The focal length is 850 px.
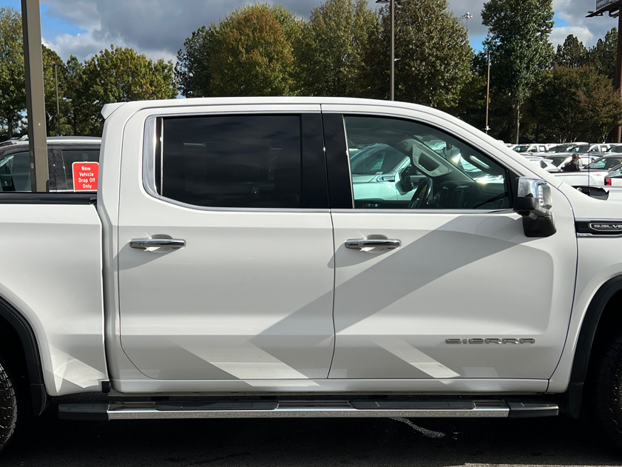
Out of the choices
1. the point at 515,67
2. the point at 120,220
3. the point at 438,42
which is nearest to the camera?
the point at 120,220

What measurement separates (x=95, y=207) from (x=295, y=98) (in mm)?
1333

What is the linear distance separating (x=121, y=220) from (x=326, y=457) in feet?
5.81

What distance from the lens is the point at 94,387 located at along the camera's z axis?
4262 millimetres

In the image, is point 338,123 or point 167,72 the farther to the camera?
point 167,72

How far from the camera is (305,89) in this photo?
69.5 metres

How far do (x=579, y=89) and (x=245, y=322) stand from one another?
69413 millimetres

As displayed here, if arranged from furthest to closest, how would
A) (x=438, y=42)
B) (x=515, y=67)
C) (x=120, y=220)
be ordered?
(x=515, y=67) > (x=438, y=42) > (x=120, y=220)

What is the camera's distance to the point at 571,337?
14.5 ft

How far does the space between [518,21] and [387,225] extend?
71.5 meters

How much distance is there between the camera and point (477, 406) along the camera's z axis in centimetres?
437

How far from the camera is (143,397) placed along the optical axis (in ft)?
14.3

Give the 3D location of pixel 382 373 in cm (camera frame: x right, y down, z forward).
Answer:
(36, 72, 436)

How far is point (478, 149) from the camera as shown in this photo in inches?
176

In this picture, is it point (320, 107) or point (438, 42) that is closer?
point (320, 107)

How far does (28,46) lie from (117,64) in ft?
206

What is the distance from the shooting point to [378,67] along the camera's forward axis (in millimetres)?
50341

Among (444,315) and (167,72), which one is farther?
(167,72)

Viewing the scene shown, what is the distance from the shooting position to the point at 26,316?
415 centimetres

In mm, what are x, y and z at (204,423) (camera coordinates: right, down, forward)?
(-694, 1237, 5422)

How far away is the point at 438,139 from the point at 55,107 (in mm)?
74298

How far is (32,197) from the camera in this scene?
4.57 m

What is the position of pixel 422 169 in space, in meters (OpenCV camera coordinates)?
(0.58, -0.33, 4.53)
